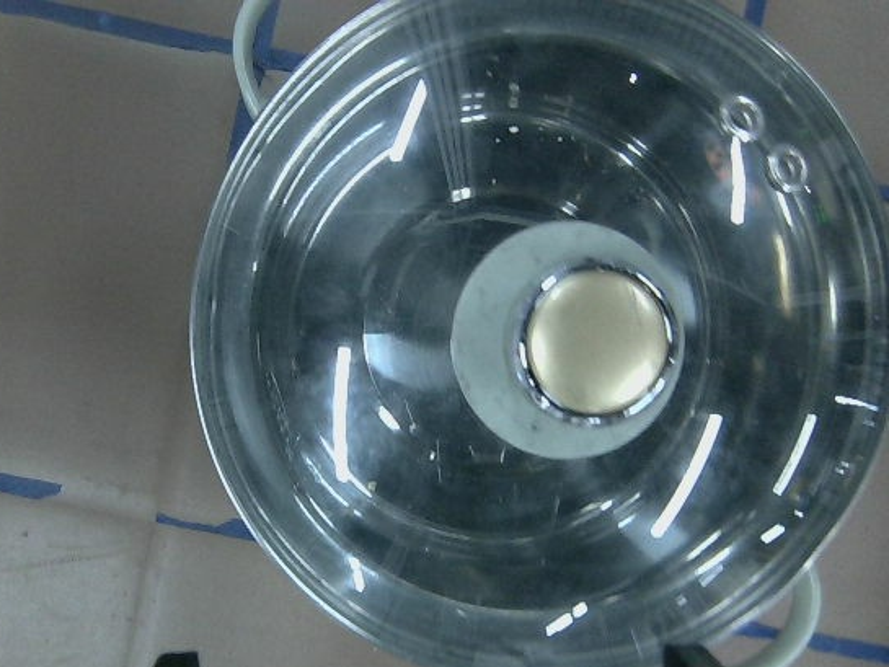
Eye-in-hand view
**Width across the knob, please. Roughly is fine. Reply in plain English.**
I'd estimate 64 mm.

